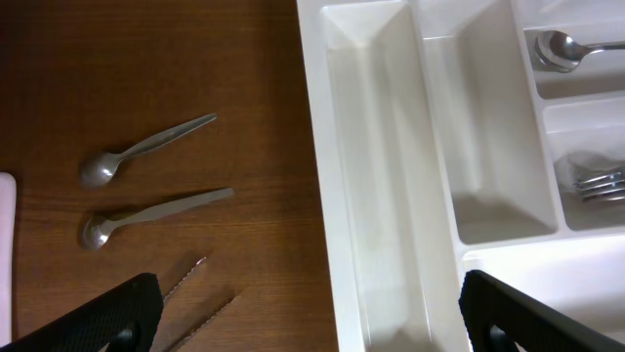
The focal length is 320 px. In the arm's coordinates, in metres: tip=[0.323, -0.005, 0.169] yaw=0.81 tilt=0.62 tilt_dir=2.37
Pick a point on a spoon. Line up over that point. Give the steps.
Spoon: at (99, 169)
Going straight down, the gripper lands at: (310, 249)
Offset right in the image ≈ -0.182 m
Offset up in the image ≈ 0.065 m
Image right, in the arm's axes = (cos(yaw), sin(yaw)) = (cos(0.81), sin(0.81)) = (0.689, 0.724)
Image up, in the arm's axes = (-sin(yaw), cos(yaw)) = (-0.724, 0.689)
Move = offset right × image right + offset up × image up = -0.182 × (0.689, 0.724) + 0.065 × (-0.724, 0.689) = (-0.172, -0.087) m
Target = tip + move = (0.323, -0.005) + (-0.172, -0.087) = (0.151, -0.092) m
Length of the move = √((-0.172)² + (-0.087)²) = 0.193 m
Lined up to begin with (within 0.02 m)? 0.193 ≥ 0.02, so no
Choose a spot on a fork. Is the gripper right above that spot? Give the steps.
Fork: at (600, 187)
Going straight down, the gripper lands at: (310, 249)
Offset right in the image ≈ 0.260 m
Offset up in the image ≈ 0.057 m
Image right, in the arm's axes = (cos(yaw), sin(yaw)) = (cos(0.81), sin(0.81)) = (0.689, 0.724)
Image up, in the arm's axes = (-sin(yaw), cos(yaw)) = (-0.724, 0.689)
Move = offset right × image right + offset up × image up = 0.260 × (0.689, 0.724) + 0.057 × (-0.724, 0.689) = (0.138, 0.228) m
Target = tip + move = (0.323, -0.005) + (0.138, 0.228) = (0.461, 0.223) m
Length of the move = √(0.138² + 0.228²) = 0.267 m
Lined up (within 0.02 m)? 0.267 ≥ 0.02, so no
